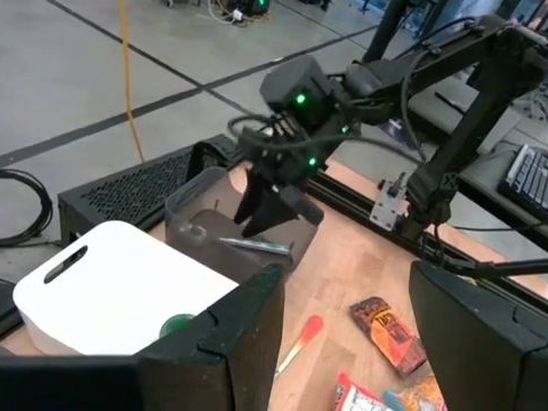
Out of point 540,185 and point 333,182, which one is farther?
point 540,185

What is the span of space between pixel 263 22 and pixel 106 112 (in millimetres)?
3080

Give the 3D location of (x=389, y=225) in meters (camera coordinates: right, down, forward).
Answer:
(0.232, 0.040, 0.719)

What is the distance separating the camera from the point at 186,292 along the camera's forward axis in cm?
42.2

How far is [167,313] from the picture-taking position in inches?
15.91

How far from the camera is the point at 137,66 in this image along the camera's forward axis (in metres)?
2.789

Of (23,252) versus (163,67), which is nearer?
(23,252)

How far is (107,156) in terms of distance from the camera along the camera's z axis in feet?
6.401

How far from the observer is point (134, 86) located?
8.412 feet

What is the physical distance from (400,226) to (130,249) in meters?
0.501

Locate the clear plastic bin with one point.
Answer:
(202, 226)

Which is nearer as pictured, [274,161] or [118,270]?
[118,270]

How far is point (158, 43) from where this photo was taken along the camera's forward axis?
3.182 metres

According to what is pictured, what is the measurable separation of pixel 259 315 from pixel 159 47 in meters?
3.455

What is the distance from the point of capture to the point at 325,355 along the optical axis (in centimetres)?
48.6

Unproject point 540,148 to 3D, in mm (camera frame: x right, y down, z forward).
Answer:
(933, -199, 1203)

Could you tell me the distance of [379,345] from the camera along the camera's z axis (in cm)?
51.2

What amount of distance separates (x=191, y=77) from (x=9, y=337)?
2.791m
